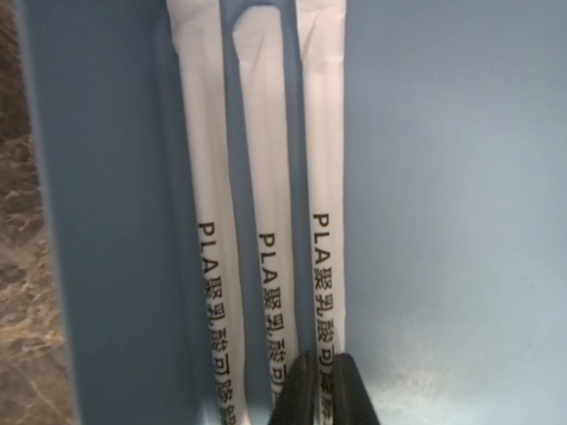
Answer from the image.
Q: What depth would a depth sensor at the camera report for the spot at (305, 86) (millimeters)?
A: 89 mm
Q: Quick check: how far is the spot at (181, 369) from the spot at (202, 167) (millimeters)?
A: 56 mm
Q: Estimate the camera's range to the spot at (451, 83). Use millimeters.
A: 92 mm
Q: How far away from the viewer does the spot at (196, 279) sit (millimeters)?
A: 100 mm
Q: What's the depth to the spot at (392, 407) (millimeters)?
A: 104 mm
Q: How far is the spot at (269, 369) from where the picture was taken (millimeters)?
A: 102 mm
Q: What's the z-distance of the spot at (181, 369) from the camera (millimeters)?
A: 96 mm
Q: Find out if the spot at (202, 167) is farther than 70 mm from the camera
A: Yep
